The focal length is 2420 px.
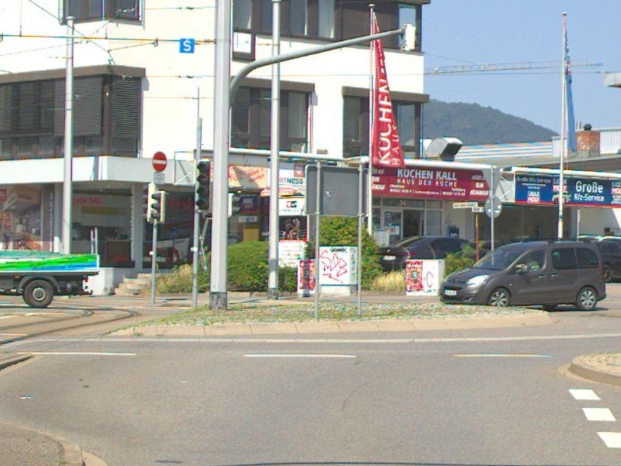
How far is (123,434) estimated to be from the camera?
19160 mm

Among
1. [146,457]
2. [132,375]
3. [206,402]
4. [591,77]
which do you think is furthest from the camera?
[591,77]

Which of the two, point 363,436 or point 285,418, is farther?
point 285,418

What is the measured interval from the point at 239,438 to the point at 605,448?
2.86 metres

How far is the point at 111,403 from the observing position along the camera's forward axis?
22.7 metres

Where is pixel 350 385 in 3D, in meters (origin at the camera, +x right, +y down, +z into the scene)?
(0.44, 1.65, 26.32)

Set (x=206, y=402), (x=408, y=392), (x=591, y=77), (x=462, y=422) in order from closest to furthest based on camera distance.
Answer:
(x=462, y=422) < (x=206, y=402) < (x=408, y=392) < (x=591, y=77)

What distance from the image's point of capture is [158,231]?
254ft

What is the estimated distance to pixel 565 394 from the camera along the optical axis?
25.4m

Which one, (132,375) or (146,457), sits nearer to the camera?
(146,457)

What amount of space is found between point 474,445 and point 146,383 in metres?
7.59

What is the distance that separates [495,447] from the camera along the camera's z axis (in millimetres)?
18547

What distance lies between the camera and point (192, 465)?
16.8 m

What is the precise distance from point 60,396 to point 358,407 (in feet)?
9.76

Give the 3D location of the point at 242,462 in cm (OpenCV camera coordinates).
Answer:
(-47, 159, 1682)

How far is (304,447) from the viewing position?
18186 millimetres

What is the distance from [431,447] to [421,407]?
4701mm

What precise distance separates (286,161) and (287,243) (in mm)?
5366

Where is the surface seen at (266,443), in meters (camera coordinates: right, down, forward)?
(-0.34, 1.62, 18.68)

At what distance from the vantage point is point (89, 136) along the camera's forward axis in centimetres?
7293

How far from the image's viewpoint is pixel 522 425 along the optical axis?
20.9 metres

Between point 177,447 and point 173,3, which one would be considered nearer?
point 177,447

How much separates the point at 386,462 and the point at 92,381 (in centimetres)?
940
